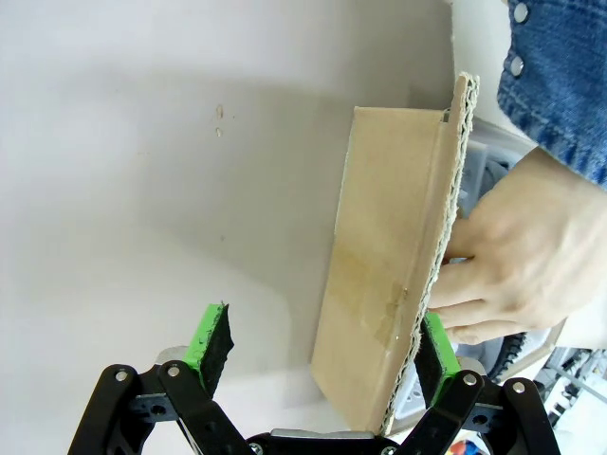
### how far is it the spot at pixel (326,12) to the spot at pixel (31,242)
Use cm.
28.1 cm

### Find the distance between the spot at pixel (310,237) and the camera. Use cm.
I'd say 28.6 cm.

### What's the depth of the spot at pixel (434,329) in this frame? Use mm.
I'd say 123 mm.

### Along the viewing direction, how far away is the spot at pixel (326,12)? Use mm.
It's roughly 230 mm from the lens.

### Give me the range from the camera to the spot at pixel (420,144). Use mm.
Close to 188 mm.

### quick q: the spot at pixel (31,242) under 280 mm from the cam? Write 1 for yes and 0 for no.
1

